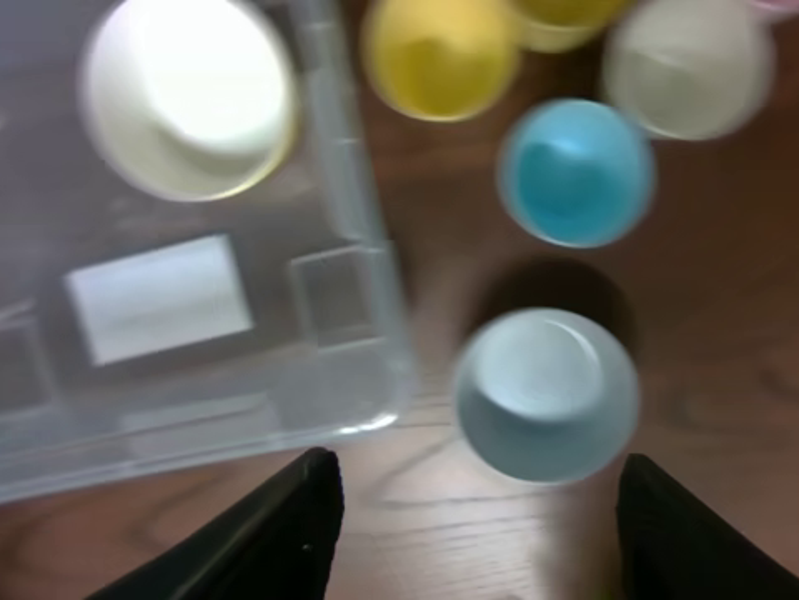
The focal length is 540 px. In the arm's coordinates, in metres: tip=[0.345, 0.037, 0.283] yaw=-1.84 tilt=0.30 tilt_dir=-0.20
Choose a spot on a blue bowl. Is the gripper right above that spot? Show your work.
Blue bowl: pixel (575, 159)
Where the gripper would land: (482, 292)
Gap right in the image ≈ 0.056 m
Gap up in the image ≈ 0.088 m
Image right, in the arm's axes = (cos(yaw), sin(yaw)) = (cos(-1.84), sin(-1.84)) = (-0.266, -0.964)
Image up, in the arm's axes = (-sin(yaw), cos(yaw)) = (0.964, -0.266)
Move = gap right × image right + gap up × image up = 0.056 × (-0.266, -0.964) + 0.088 × (0.964, -0.266) = (0.070, -0.077) m
New position = tip + move = (0.345, 0.037) + (0.070, -0.077) = (0.415, -0.040) m
Length of the move = √(0.070² + (-0.077)²) = 0.104 m
Lined up (within 0.02 m)? 0.104 ≥ 0.02, so no
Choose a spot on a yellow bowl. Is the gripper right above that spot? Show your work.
Yellow bowl: pixel (438, 42)
Where the gripper would land: (482, 292)
Gap right in the image ≈ -0.028 m
Gap up in the image ≈ 0.153 m
Image right, in the arm's axes = (cos(yaw), sin(yaw)) = (cos(-1.84), sin(-1.84)) = (-0.266, -0.964)
Image up, in the arm's axes = (-sin(yaw), cos(yaw)) = (0.964, -0.266)
Move = gap right × image right + gap up × image up = -0.028 × (-0.266, -0.964) + 0.153 × (0.964, -0.266) = (0.155, -0.014) m
New position = tip + move = (0.345, 0.037) + (0.155, -0.014) = (0.500, 0.023) m
Length of the move = √(0.155² + (-0.014)²) = 0.156 m
Lined up (within 0.02 m)? 0.156 ≥ 0.02, so no
